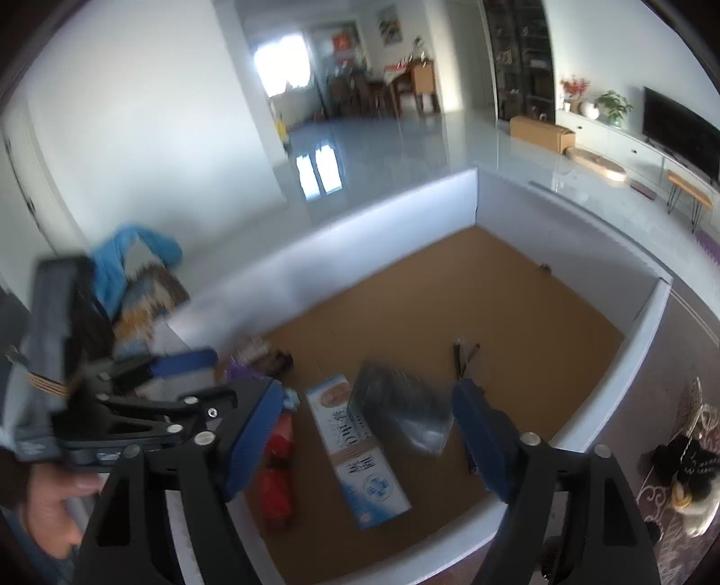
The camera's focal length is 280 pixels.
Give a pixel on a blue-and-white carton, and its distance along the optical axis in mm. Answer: (356, 446), 207 millimetres
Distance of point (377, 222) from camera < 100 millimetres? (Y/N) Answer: N.
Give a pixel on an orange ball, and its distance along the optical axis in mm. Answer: I can't spot any orange ball.
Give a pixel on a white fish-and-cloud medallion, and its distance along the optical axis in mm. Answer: I can't find the white fish-and-cloud medallion in this picture.
